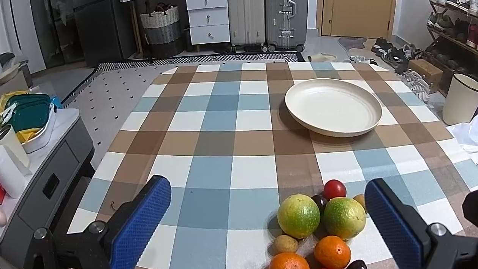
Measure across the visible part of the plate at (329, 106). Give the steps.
True size ~ 19.6 cm
Edges: (285, 95), (380, 119)
Size in the image = sqrt((380 - 285)**2 + (119 - 95)**2) = 98 px
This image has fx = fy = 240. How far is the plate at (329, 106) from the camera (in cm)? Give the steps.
Depth = focal length * true size / size in the image = 240 * 19.6 / 98 = 48.0 cm
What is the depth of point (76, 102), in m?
1.346
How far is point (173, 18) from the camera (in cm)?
179.3
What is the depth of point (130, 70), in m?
1.726
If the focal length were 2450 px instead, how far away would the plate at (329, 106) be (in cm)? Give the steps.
Depth = focal length * true size / size in the image = 2450 * 19.6 / 98 = 490.0 cm
